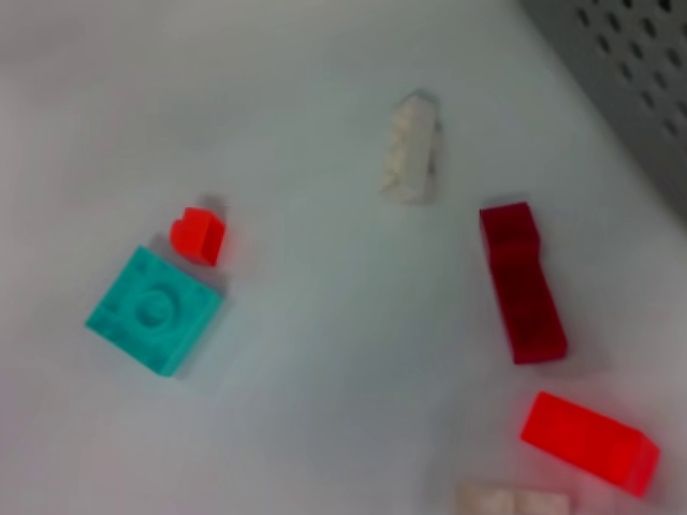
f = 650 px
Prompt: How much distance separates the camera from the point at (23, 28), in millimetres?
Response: That's 256 millimetres.

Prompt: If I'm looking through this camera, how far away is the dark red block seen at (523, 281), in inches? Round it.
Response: Around 8 inches.

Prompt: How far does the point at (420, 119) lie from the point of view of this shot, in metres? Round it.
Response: Maybe 0.22 metres.

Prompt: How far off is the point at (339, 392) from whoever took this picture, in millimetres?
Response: Maybe 208 millimetres.

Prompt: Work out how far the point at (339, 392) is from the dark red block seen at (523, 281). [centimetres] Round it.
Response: approx 7 centimetres

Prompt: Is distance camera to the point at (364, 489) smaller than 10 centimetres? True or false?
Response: false

